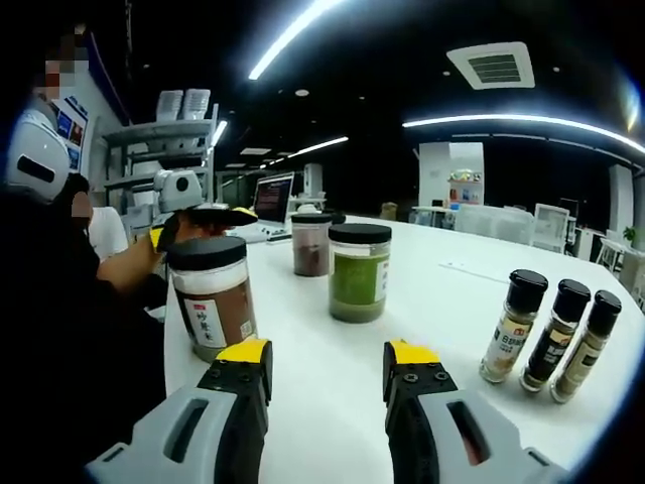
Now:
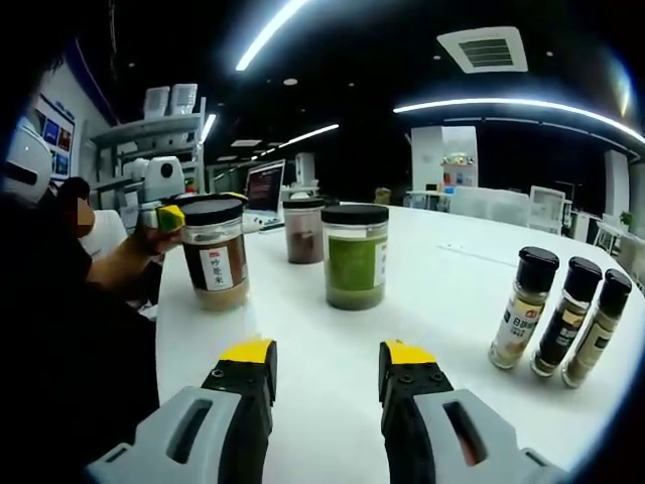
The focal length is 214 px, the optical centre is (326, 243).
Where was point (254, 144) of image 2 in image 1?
[263, 153]
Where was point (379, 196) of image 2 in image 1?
[385, 210]
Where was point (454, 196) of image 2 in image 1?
[459, 212]
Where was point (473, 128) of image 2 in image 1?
[480, 144]
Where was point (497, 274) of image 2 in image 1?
[495, 293]
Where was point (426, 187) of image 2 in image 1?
[432, 202]
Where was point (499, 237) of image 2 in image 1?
[499, 256]
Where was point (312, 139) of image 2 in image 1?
[322, 151]
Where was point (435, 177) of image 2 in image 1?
[442, 193]
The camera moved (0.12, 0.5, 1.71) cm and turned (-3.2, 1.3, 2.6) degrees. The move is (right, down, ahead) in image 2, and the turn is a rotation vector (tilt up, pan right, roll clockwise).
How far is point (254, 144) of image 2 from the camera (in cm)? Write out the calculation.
Same point in image 1: (263, 153)
Lens distortion: too large to triangulate
Estimated depth ≈ 500.1 cm
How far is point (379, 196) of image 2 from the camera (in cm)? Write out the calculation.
Same point in image 1: (385, 210)
Lens distortion: small
Without the rotation = (385, 210) rotated by (3.2, -1.3, -2.6) degrees = (379, 195)
Shift in y = 195 − 196 = -1 px, too small to triangulate
Estimated depth ≈ 555.2 cm
